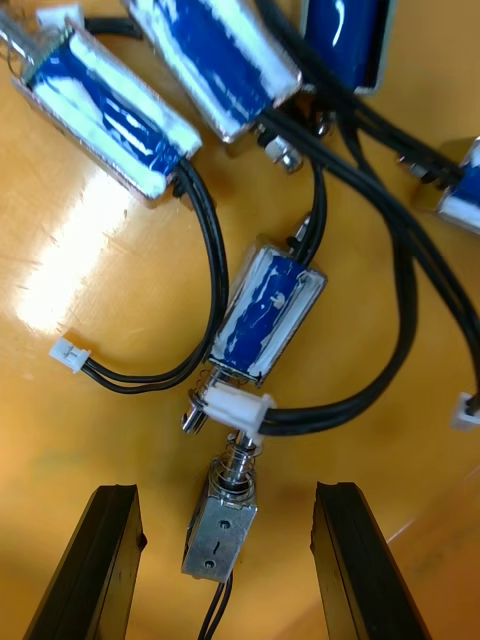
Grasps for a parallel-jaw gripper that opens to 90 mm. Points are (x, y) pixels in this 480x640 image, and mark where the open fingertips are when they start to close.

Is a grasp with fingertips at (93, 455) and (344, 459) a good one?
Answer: No

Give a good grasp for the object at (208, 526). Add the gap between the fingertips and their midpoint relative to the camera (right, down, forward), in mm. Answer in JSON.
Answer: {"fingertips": [[155, 505], [280, 534]], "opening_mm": 36, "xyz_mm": [-3, 58, 109]}

